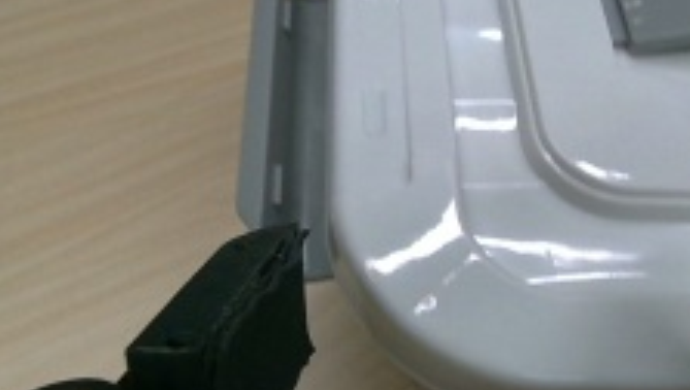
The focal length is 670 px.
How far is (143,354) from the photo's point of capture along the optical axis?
0.230ft

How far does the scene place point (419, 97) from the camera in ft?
0.479

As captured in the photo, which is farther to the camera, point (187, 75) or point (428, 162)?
point (187, 75)

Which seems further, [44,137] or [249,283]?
[44,137]

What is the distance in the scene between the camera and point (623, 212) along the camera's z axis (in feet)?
0.424

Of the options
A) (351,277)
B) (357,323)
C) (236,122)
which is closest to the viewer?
(351,277)

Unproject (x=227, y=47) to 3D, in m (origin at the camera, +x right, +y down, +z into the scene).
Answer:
(-0.052, -0.067, 0.326)

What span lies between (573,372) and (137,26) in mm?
288

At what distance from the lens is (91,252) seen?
0.890 feet

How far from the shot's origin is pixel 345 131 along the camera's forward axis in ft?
0.453

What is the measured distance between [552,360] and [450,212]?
34 mm

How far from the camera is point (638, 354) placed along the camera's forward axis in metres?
0.103

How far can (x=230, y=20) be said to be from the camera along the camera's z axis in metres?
0.336

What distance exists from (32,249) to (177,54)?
107mm

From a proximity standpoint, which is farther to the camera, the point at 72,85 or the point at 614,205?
the point at 72,85

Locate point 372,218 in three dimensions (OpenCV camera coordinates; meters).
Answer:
(0.005, 0.004, 0.123)

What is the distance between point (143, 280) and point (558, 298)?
0.613 ft

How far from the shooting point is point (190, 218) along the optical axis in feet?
0.908

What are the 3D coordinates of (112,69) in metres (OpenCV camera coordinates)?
(-0.101, -0.055, 0.321)

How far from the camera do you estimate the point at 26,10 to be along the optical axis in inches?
13.51

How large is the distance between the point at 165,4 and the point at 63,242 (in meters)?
0.131

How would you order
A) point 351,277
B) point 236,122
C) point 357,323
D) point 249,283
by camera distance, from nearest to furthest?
point 249,283 < point 351,277 < point 357,323 < point 236,122

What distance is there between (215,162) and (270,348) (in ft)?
0.700
